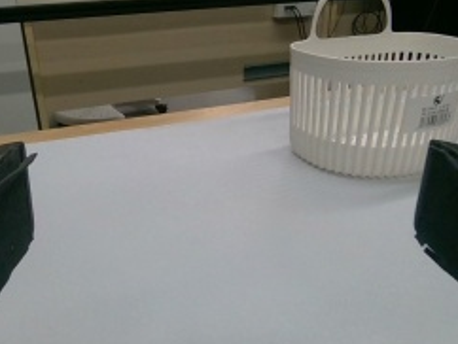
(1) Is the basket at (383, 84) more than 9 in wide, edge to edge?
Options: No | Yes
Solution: No
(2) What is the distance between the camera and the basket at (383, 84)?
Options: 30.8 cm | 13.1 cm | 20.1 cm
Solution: 30.8 cm
